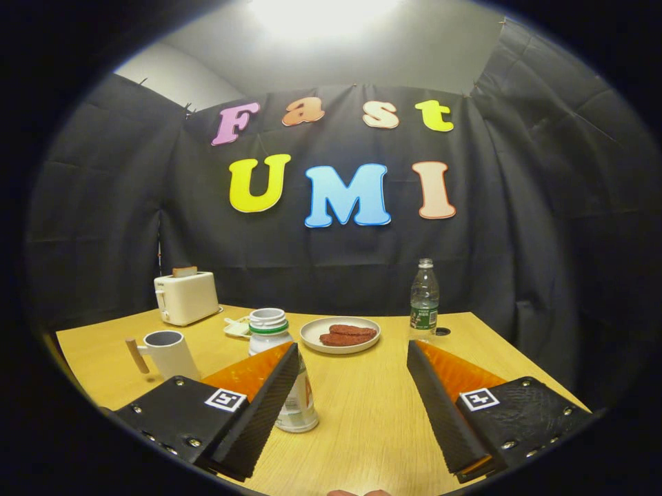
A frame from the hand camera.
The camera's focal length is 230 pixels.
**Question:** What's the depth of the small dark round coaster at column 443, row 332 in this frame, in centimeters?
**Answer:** 46.9 centimeters

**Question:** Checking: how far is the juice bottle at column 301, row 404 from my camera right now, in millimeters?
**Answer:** 179 millimeters

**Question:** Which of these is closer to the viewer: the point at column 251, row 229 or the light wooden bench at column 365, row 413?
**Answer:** The light wooden bench at column 365, row 413

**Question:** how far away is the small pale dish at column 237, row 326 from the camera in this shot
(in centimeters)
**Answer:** 55.8 centimeters

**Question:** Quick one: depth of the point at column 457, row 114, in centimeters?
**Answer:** 80.7 centimeters

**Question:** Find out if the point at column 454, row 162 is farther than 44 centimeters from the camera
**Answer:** Yes

